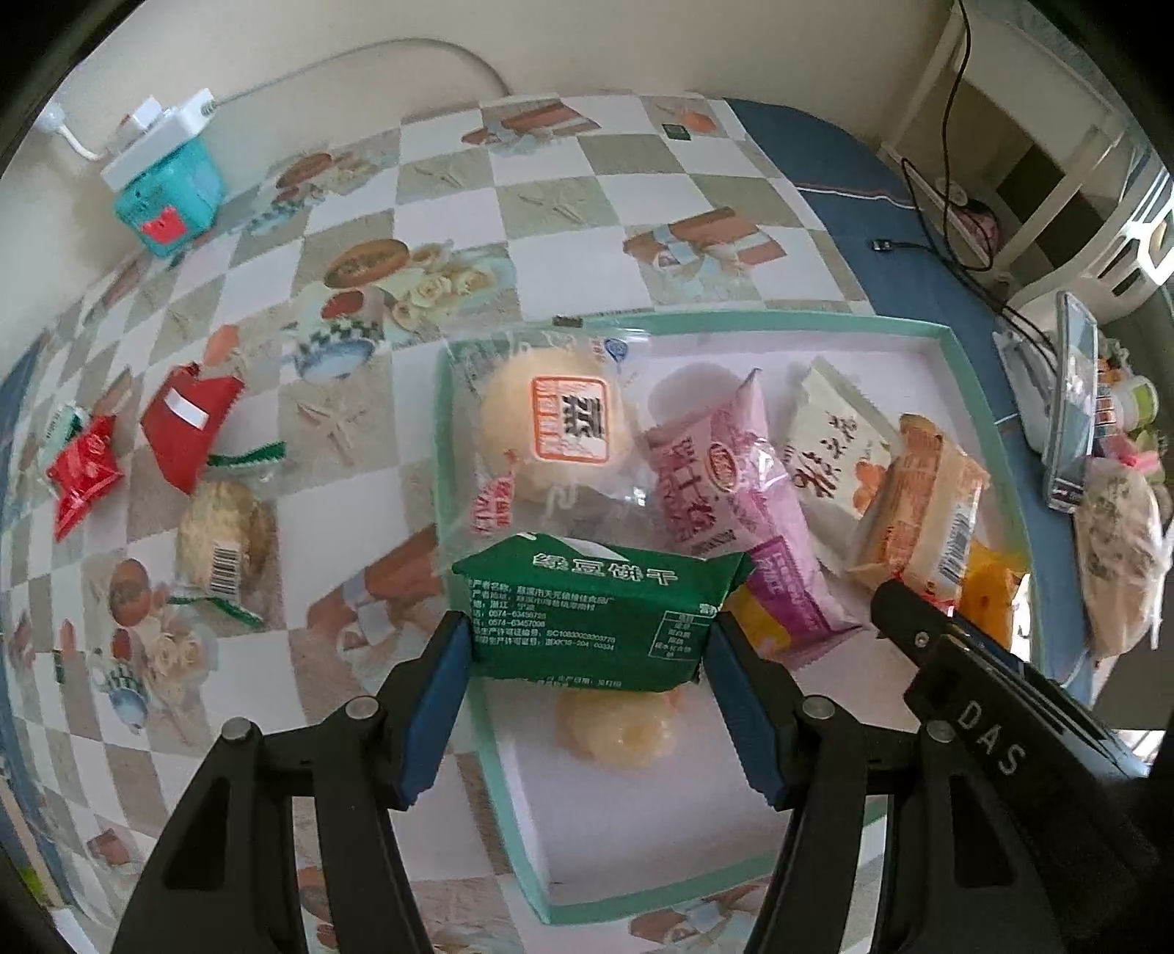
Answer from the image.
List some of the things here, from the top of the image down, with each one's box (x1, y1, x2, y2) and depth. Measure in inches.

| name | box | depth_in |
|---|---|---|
| white tray | [437, 311, 1029, 924] | 5.7 |
| clear wrapped cookie | [437, 327, 666, 561] | 5.2 |
| round yellow pastry | [478, 348, 634, 502] | 5.3 |
| white snack packet | [783, 358, 901, 573] | 6.9 |
| pink snack packet | [646, 369, 858, 650] | 5.5 |
| orange snack packet | [849, 415, 989, 612] | 6.0 |
| round yellow pastry | [177, 481, 274, 590] | 6.0 |
| clear wrapped cookie | [170, 481, 276, 629] | 5.9 |
| round yellow pastry | [566, 690, 677, 769] | 5.0 |

